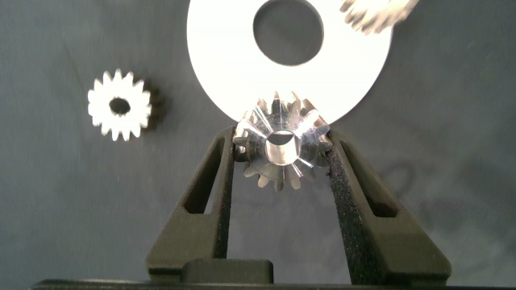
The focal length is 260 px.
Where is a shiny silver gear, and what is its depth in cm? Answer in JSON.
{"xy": [284, 120], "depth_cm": 10.7}
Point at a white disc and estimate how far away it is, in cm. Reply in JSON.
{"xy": [240, 76], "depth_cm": 18.3}
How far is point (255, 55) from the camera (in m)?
0.181
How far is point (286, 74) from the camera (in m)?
0.183
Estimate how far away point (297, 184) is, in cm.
11.8
